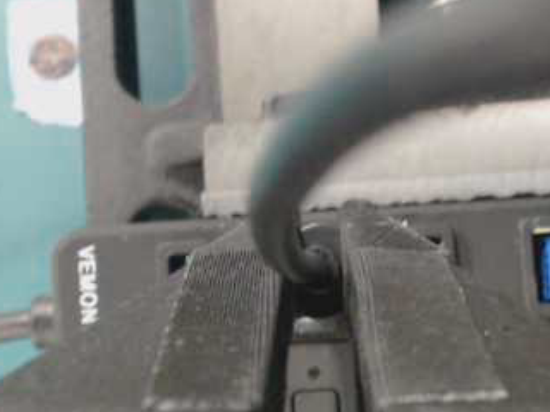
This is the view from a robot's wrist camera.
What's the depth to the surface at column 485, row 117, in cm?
19.6 centimetres
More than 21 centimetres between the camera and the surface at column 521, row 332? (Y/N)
N
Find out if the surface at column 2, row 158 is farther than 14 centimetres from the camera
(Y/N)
Y
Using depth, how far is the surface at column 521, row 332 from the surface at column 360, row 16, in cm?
13.1 centimetres
